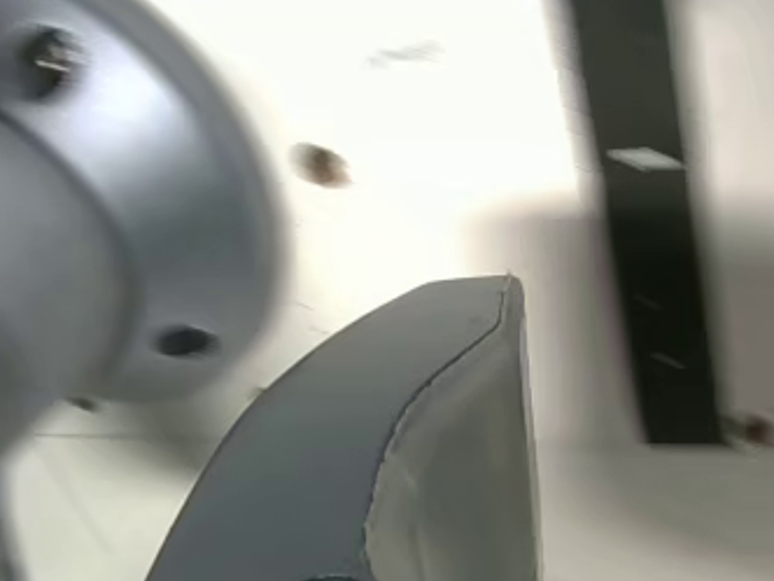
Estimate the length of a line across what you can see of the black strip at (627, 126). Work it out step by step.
Real size ≈ 1.6 cm
Endpoints: (591, 132), (681, 119)
Apparent size = √((681 − 591)² + (132 − 119)²) = 91 px
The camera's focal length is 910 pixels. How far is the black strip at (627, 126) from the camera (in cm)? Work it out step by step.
Depth = focal length × real size ÷ apparent size = 910 × 1.6 ÷ 91 = 16.0 cm
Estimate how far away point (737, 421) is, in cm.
19.0
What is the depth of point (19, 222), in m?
0.15
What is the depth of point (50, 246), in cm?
15.8
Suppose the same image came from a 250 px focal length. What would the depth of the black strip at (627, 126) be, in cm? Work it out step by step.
Depth = focal length × real size ÷ apparent size = 250 × 1.6 ÷ 91 = 4.4 cm
